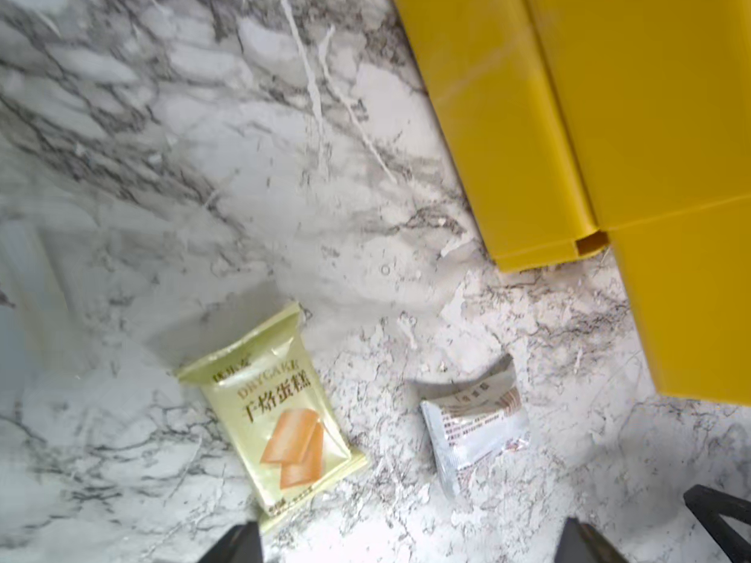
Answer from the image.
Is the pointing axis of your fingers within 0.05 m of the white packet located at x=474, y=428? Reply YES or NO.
NO
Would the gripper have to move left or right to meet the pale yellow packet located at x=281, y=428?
left
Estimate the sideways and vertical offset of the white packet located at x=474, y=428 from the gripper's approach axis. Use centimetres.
3.6 cm right / 5.7 cm down
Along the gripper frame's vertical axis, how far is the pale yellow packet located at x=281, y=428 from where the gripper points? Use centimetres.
2.9 cm down
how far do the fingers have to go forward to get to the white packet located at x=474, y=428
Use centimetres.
10.0 cm
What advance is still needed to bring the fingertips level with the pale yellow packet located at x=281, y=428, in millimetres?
69 mm
